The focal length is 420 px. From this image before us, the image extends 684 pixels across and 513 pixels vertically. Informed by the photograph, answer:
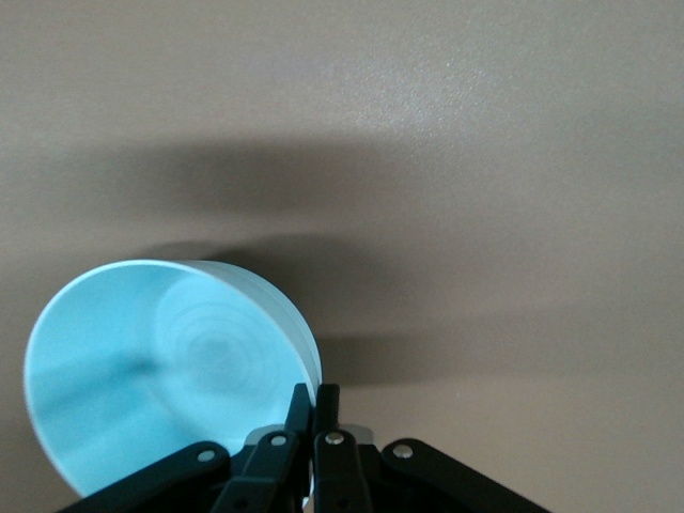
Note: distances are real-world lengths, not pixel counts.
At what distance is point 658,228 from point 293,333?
163 mm

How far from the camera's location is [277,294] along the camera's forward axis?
0.178 metres

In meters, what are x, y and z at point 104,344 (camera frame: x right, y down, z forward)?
(-0.107, 0.038, 0.182)

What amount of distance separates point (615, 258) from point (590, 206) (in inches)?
1.05

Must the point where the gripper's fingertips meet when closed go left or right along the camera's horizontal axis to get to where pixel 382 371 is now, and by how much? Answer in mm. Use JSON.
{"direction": "right", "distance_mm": 29}

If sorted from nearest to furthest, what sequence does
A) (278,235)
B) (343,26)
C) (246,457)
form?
1. (246,457)
2. (343,26)
3. (278,235)

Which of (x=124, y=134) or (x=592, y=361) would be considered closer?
(x=124, y=134)

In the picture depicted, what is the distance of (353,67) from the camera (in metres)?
0.163

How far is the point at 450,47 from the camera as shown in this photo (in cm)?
16.1

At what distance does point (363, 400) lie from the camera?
0.663 ft

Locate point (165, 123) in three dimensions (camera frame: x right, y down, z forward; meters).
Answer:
(-0.074, -0.055, 0.169)

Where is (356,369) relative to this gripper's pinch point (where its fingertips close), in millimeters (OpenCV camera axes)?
(16, -6, 35)

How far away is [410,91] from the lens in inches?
6.52

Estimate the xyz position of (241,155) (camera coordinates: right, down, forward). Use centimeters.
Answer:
(-4.3, -4.3, 17.3)

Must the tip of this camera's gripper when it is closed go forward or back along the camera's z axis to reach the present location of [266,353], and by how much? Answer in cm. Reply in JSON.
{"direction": "forward", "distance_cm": 2.8}

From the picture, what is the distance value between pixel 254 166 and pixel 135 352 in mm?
105

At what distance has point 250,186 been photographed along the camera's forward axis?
177 millimetres

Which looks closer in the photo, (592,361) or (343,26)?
(343,26)

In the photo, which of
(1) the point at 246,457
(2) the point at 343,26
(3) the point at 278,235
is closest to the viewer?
(1) the point at 246,457

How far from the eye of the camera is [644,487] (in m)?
0.212

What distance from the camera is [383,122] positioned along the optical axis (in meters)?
0.169

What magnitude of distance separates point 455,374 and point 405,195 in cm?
8.9

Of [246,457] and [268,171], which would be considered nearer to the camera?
[246,457]

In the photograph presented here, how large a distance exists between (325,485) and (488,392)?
0.433 feet

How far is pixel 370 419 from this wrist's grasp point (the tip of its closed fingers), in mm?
51

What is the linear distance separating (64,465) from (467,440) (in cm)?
17.9

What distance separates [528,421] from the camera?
203mm
